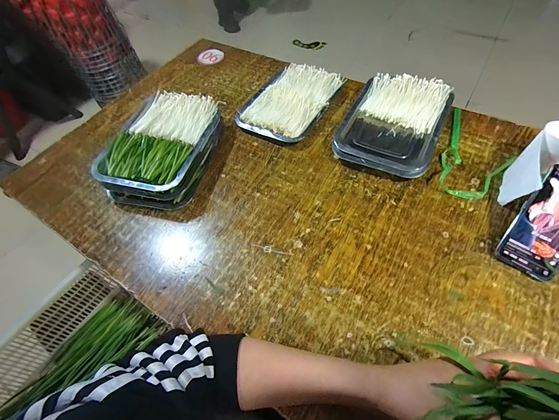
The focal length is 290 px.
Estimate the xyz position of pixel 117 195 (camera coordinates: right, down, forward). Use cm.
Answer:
(-33.5, -3.1, 59.4)

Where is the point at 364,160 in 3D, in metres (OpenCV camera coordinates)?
(0.164, -0.094, 0.553)

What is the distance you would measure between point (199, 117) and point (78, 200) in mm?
329

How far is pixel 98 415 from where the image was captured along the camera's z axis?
0.749 ft

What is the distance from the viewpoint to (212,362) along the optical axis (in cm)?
30.9

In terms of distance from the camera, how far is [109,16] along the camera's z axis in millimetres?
1441

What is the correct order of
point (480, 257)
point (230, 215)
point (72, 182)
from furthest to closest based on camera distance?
point (72, 182) > point (230, 215) > point (480, 257)

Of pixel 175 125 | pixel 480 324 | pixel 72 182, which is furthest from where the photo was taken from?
pixel 72 182

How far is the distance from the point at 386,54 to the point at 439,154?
6.151 feet

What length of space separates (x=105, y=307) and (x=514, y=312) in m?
0.908

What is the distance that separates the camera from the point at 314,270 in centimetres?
47.1

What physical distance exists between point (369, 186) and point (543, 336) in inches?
12.83

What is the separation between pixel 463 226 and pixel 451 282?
0.356 feet

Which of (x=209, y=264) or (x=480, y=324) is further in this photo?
(x=209, y=264)

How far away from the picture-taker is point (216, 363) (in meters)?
0.310

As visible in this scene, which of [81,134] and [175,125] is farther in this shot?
[81,134]

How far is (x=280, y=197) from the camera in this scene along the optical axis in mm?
561

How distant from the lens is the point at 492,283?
430 mm

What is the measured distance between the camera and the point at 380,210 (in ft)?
1.702

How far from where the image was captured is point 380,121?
617 mm

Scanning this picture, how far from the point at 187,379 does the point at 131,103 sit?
0.775 meters

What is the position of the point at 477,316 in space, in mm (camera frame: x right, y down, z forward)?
(281, 151, 407)

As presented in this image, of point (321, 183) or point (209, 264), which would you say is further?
point (321, 183)
